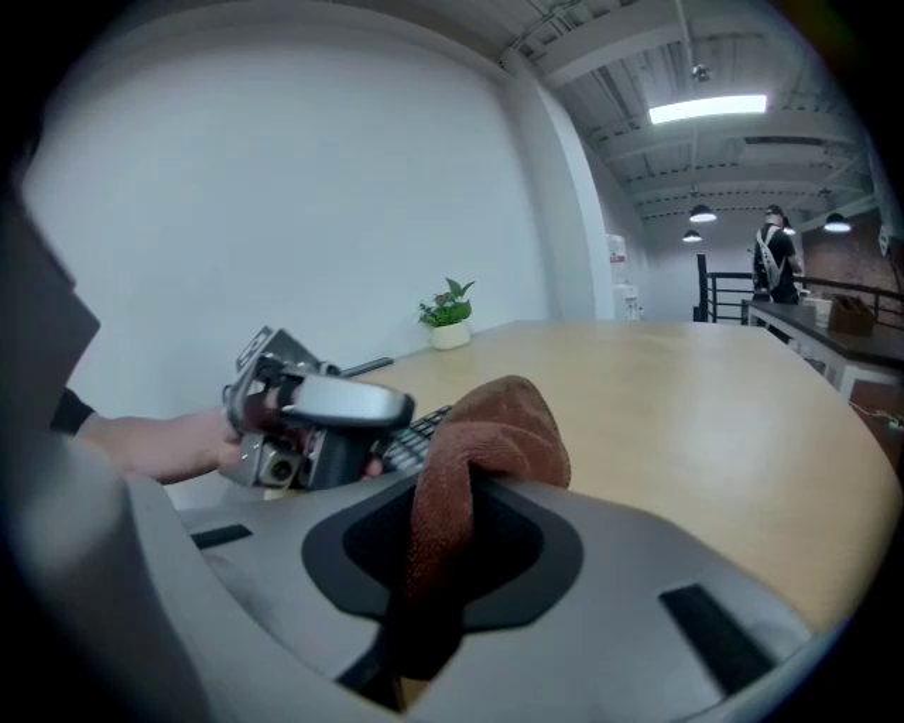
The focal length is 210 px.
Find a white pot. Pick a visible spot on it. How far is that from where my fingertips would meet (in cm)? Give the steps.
Where the fingertips would meet: at (436, 460), depth: about 10.7 cm
White pot: at (456, 335), depth: about 68.1 cm
Forward = object depth - fingertip depth = 68.1 - 10.7 = 57.4 cm
Right of the fingertips: about 3.0 cm
Down from the fingertips: about -13.3 cm
Total distance = sqrt(forward^2 + right^2 + down^2) = sqrt(57.4^2 + 3.0^2 + (-13.3)^2) = 59.0 cm
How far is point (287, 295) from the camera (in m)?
0.518
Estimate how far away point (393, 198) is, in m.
0.657
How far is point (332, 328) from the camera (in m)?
0.607
